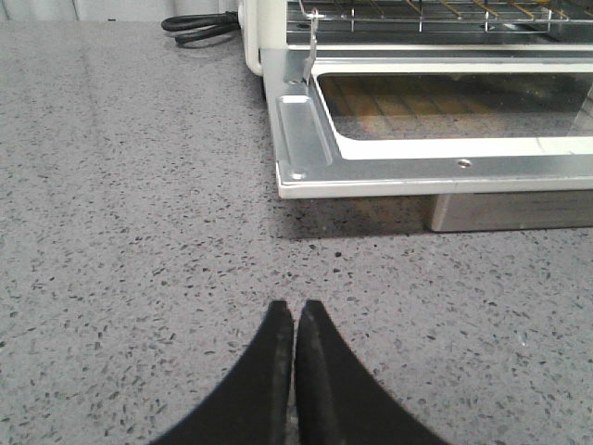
Quick one: pixel (218, 164) nearer the lens than pixel (491, 386)?
=> No.
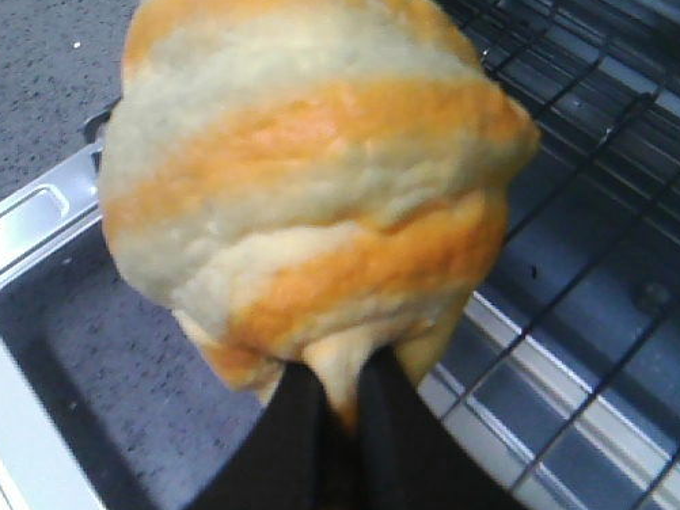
Quick one: pixel (21, 90) nearer the lens than pixel (49, 261)?
=> No.
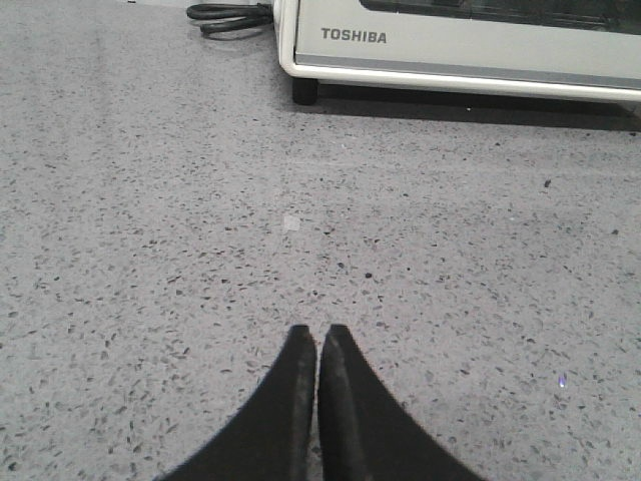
Quick one: pixel (620, 195) nearer the lens than pixel (133, 276)?
=> No.
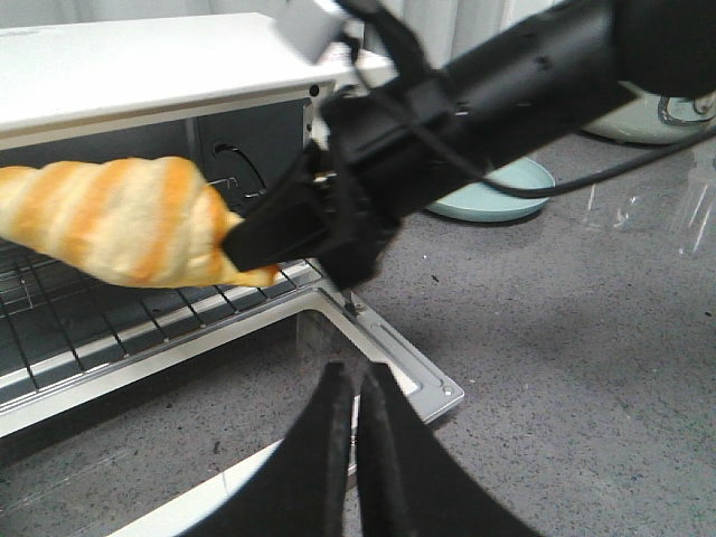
Quick one: pixel (139, 118) nearer the lens than pixel (680, 413)?
=> Yes.
